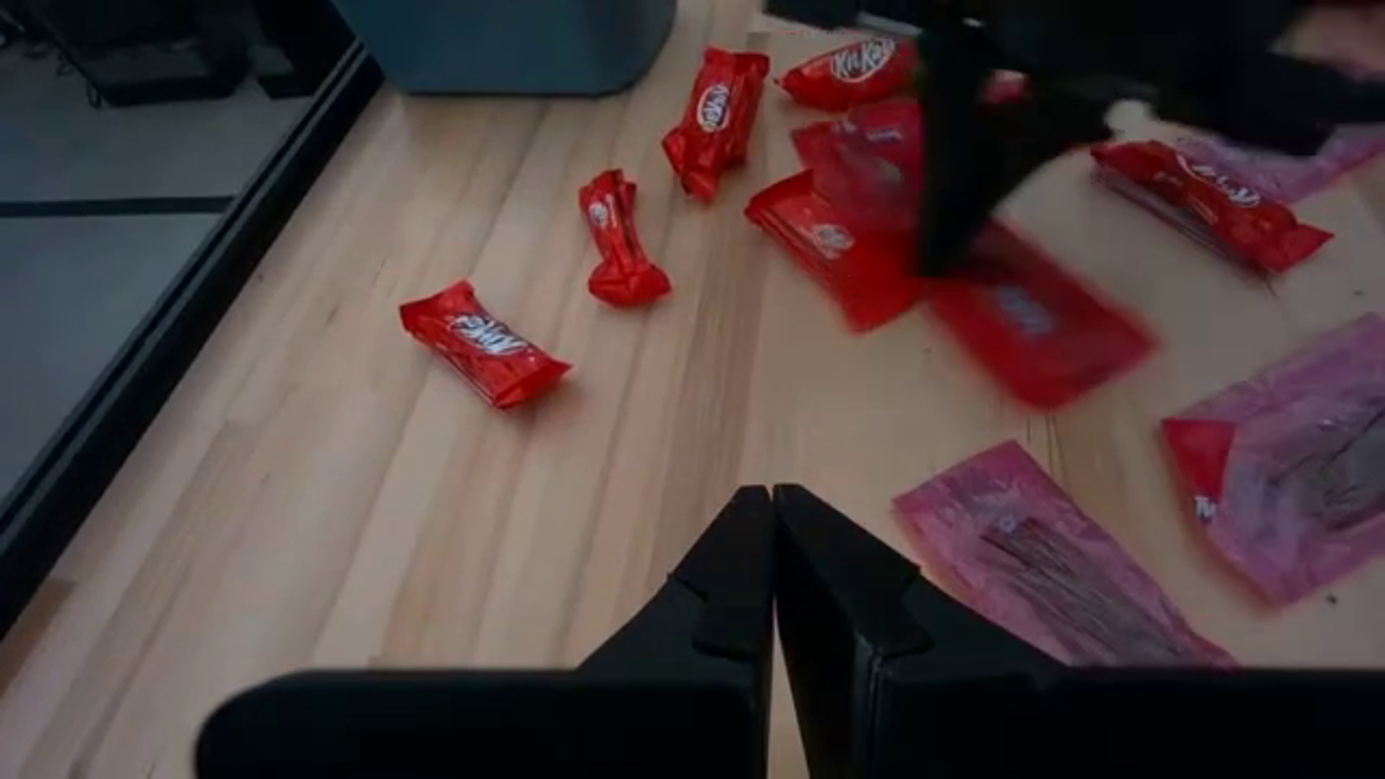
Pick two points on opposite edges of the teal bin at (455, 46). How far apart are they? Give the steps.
Physical size ≈ 17.9 cm
Edge pixels: (366, 47), (661, 47)
Size in pixels = 661 - 366 = 295 px
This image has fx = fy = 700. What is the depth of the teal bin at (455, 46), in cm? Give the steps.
Distance from the camera = focal length · physical size / size in pixels = 700 · 17.9 / 295 = 42.5 cm
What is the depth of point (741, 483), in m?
0.256
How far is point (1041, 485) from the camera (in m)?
0.236
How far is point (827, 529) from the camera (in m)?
0.086
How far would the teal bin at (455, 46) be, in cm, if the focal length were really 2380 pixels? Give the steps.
Distance from the camera = focal length · physical size / size in pixels = 2380 · 17.9 / 295 = 144.4 cm
